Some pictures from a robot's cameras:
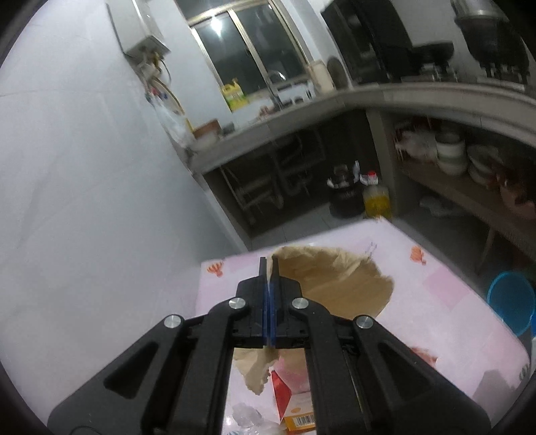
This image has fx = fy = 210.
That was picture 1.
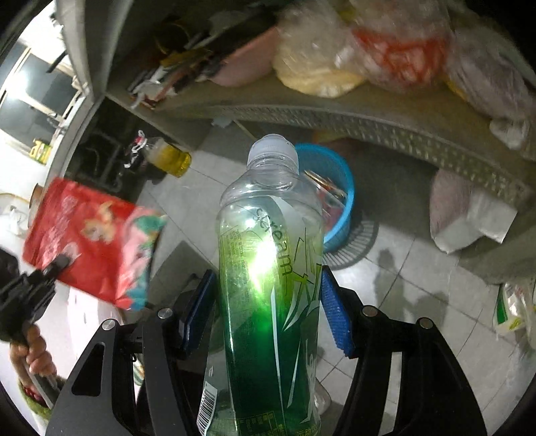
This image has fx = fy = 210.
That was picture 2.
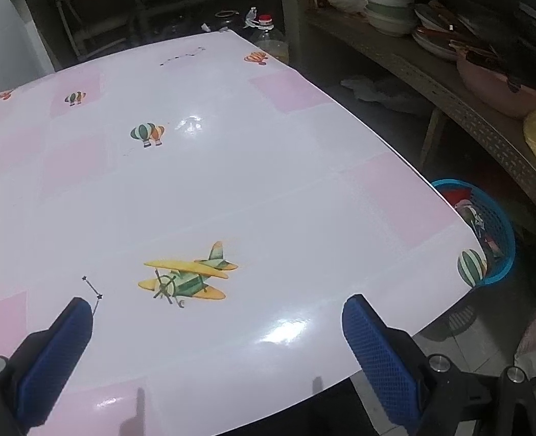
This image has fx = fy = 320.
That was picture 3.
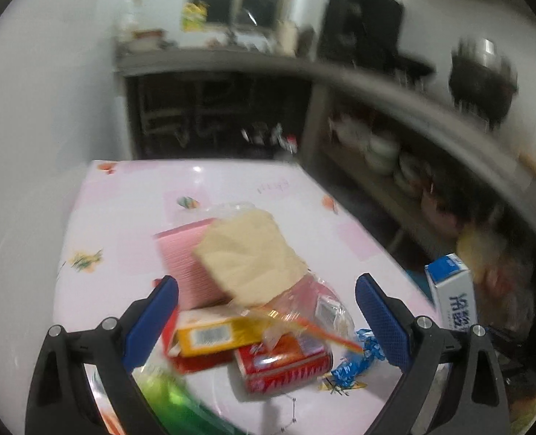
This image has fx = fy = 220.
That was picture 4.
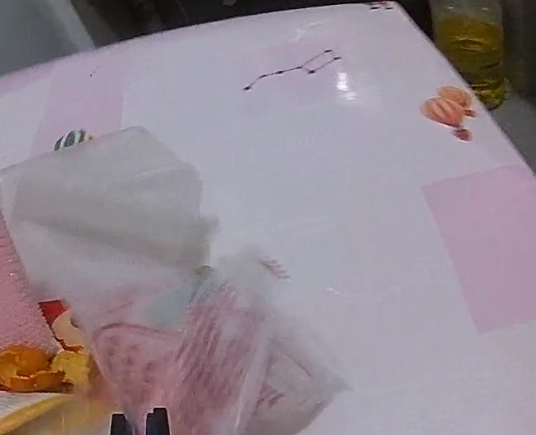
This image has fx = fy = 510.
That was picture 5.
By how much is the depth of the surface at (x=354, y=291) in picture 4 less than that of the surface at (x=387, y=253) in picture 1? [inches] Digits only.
3.4
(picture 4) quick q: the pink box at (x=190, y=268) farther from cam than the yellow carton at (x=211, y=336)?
yes
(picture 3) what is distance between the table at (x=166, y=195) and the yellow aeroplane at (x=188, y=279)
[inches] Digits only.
3.5
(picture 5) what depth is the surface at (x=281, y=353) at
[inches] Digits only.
9.2
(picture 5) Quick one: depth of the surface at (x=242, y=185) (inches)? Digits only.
12.5
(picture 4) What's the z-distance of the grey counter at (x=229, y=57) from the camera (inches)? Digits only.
33.8
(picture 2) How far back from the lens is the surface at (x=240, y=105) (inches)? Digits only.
14.6
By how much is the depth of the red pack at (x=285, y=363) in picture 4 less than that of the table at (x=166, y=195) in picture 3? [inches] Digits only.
3.5
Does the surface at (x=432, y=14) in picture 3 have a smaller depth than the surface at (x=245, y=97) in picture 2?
no
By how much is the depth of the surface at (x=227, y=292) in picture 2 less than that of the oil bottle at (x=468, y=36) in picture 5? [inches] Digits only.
33.1
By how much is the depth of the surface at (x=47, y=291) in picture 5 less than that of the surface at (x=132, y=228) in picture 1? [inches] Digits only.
6.6
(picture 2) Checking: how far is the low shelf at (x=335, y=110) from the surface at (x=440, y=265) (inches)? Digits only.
17.9
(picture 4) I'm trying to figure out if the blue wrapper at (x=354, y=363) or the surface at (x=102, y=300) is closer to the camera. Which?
blue wrapper at (x=354, y=363)
